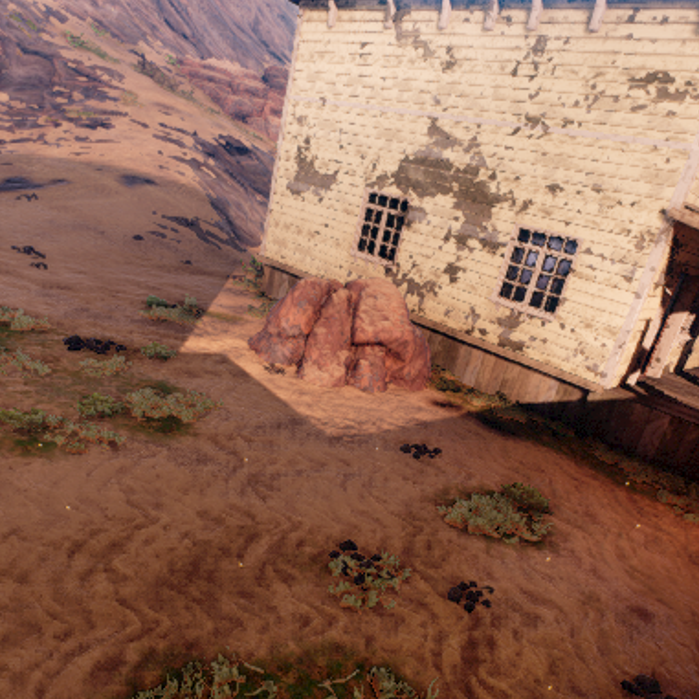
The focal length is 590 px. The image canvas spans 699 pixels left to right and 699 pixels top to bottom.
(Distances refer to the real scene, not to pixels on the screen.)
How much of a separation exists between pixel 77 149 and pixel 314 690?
25.1 m

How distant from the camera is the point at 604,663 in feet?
15.7

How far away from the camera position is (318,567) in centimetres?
524

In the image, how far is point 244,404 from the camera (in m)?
8.75

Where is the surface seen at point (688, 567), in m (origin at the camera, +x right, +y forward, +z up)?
(4.13, 6.82, -2.67)

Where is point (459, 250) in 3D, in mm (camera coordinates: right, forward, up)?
(2291, 12541, 1980)

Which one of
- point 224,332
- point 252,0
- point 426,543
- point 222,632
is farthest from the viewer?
point 252,0

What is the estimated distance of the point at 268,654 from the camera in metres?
4.09

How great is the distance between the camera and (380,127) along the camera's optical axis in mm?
13861

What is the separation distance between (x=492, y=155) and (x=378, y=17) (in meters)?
4.42

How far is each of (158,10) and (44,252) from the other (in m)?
37.1

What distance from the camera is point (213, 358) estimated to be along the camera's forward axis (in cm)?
1043

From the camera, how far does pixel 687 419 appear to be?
9.72 meters

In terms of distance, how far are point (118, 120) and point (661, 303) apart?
24734 mm

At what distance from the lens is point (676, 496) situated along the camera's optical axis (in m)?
8.92

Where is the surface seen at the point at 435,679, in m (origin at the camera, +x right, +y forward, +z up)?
(0.62, 3.96, -2.39)

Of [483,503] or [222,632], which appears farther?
[483,503]

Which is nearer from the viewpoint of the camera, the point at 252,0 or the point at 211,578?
the point at 211,578

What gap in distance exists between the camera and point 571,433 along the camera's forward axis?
1081cm

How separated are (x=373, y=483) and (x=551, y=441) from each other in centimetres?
448

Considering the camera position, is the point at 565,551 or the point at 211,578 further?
the point at 565,551

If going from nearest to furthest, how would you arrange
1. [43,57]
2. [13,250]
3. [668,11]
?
[668,11] < [13,250] < [43,57]

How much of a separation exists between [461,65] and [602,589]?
34.2 feet
